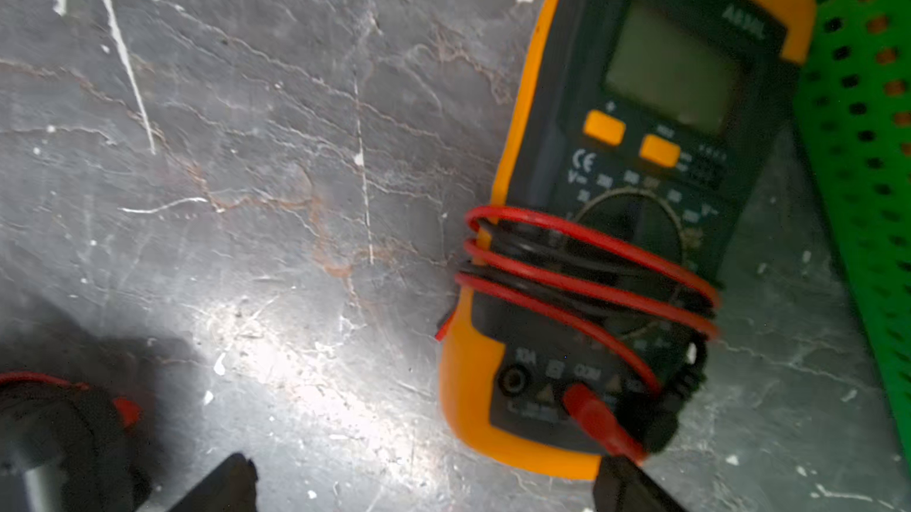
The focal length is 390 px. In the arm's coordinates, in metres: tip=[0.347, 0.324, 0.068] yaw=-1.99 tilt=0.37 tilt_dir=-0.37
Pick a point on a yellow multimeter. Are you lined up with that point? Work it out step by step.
Yellow multimeter: pixel (672, 34)
Going straight down, the gripper lands at: (440, 374)
Gap right in the image ≈ 0.057 m
Gap up in the image ≈ 0.100 m
Image right, in the arm's axes = (cos(yaw), sin(yaw)) = (cos(-1.99), sin(-1.99)) = (-0.407, -0.913)
Image up, in the arm's axes = (-sin(yaw), cos(yaw)) = (0.913, -0.407)
Move = gap right * image right + gap up * image up = 0.057 * (-0.407, -0.913) + 0.100 * (0.913, -0.407) = (0.068, -0.093) m
New position = tip + move = (0.347, 0.324) + (0.068, -0.093) = (0.415, 0.231) m
Distance to move = sqrt(0.068^2 + (-0.093)^2) = 0.115 m
Lined up (within 0.02 m)? 0.115 >= 0.02, so no
